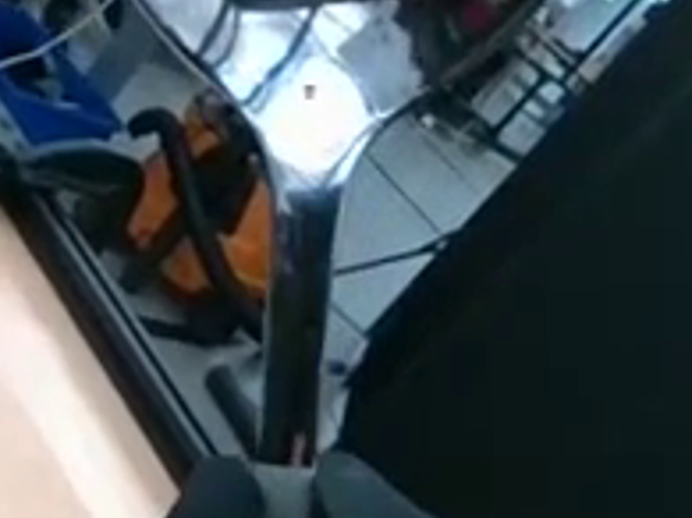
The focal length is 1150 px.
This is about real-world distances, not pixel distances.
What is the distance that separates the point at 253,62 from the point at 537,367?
2.409 metres

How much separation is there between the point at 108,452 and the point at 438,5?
15.48 inches

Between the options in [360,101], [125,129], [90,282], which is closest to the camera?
[360,101]

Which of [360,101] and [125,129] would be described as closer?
[360,101]

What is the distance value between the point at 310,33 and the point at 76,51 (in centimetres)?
316.8

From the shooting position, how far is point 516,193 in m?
2.832

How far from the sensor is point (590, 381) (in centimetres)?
235.0

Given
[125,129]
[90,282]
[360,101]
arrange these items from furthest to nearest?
[125,129] > [90,282] > [360,101]

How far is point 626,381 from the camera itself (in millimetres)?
2297

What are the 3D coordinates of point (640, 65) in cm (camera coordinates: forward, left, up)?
(271.8, -63.7, 42.8)

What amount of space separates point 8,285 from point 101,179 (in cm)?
11.4

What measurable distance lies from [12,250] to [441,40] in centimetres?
47.6

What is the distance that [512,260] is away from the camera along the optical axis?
2630 mm

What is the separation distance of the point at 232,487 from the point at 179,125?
106.05 inches

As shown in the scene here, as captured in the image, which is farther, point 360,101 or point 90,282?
point 90,282

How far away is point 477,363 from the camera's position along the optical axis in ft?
8.490

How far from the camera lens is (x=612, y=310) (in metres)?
2.386

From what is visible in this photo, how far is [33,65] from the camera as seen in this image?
9.328 feet

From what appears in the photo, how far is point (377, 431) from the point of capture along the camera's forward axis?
2.738 metres

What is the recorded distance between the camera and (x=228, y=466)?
10.2 centimetres

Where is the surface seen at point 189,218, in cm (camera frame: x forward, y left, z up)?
(265.0, 37.0, 9.4)

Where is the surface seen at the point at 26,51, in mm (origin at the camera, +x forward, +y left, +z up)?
(2819, 806, 522)
